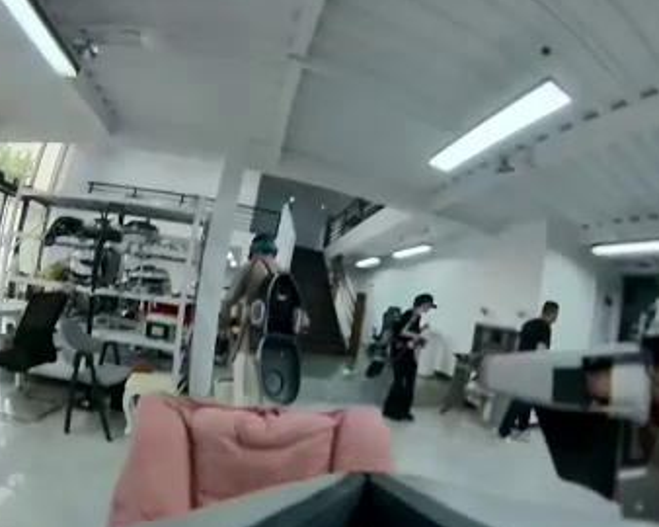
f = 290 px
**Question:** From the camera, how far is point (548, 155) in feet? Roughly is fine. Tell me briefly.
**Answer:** Looks like 7 ft.

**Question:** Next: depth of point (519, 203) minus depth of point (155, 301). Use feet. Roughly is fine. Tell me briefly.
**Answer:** Roughly 3 ft farther from the camera.

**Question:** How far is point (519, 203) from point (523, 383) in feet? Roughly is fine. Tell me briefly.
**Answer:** Around 13 ft.

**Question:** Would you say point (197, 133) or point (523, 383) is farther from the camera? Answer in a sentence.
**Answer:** Point (197, 133), it's more distant.

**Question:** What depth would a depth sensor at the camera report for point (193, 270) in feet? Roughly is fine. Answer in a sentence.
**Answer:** Point (193, 270) sits about 10 ft away.

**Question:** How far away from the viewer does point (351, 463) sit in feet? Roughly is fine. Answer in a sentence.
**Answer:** I'd estimate 2 ft.

